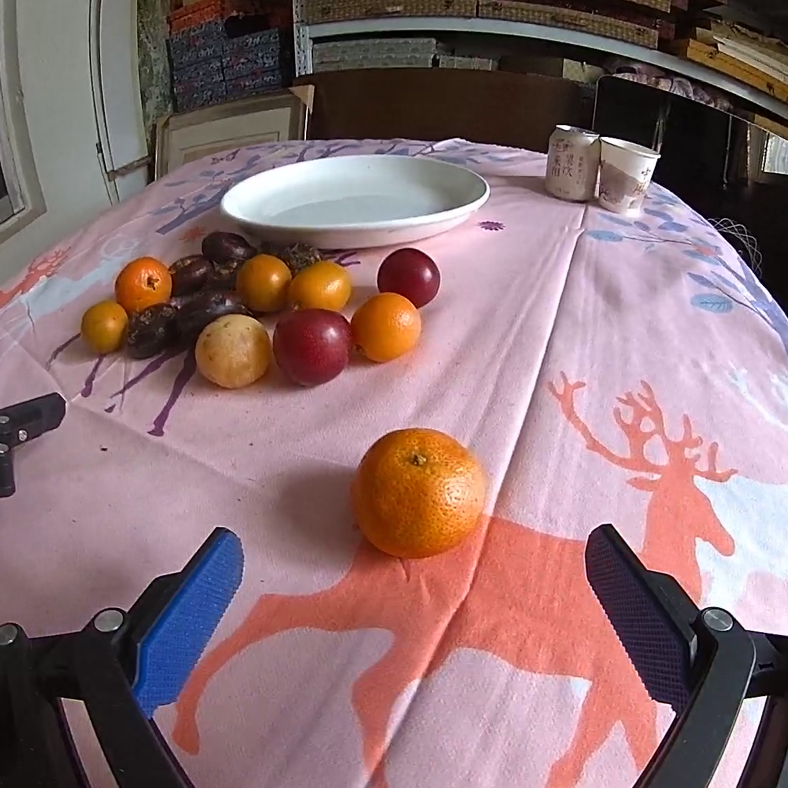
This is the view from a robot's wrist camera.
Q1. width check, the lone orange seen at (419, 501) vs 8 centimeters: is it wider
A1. Nope.

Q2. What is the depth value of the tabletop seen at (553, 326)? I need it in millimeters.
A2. 255

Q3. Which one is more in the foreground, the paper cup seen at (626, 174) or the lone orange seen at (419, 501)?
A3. lone orange

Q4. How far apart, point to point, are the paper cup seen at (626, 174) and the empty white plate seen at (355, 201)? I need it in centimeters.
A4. 30.3

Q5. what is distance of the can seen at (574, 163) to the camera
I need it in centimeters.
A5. 41.3

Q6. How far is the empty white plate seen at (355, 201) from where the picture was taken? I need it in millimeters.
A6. 407

